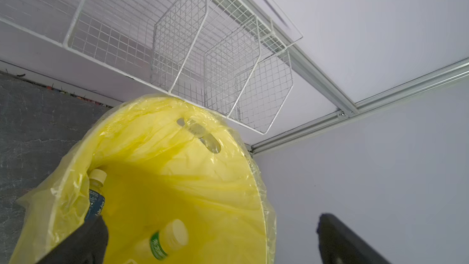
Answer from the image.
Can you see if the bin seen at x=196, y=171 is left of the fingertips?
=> Yes
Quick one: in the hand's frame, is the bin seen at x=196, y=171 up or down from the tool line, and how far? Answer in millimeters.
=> Down by 178 mm
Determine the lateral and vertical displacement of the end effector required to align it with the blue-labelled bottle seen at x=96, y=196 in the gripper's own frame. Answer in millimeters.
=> Left by 193 mm; down by 213 mm
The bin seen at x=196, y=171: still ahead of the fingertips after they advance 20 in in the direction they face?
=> No
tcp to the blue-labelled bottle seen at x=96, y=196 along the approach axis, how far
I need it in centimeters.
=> 21.2 cm
